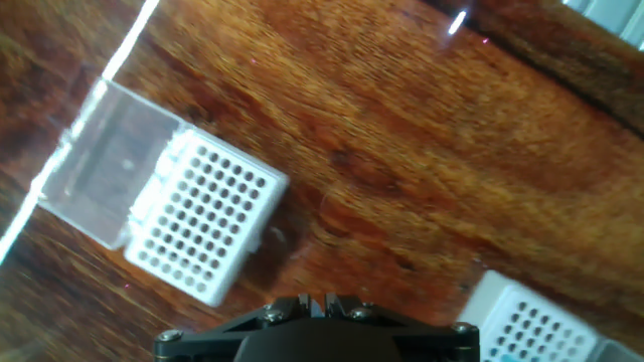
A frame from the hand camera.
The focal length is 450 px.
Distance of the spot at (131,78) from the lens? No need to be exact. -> 41 cm
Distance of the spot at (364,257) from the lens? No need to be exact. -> 41 cm
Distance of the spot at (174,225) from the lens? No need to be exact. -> 36 cm
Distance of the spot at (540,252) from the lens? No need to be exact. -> 41 cm
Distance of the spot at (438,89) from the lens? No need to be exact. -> 41 cm
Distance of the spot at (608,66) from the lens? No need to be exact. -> 41 cm
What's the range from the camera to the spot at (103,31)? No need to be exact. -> 41 cm
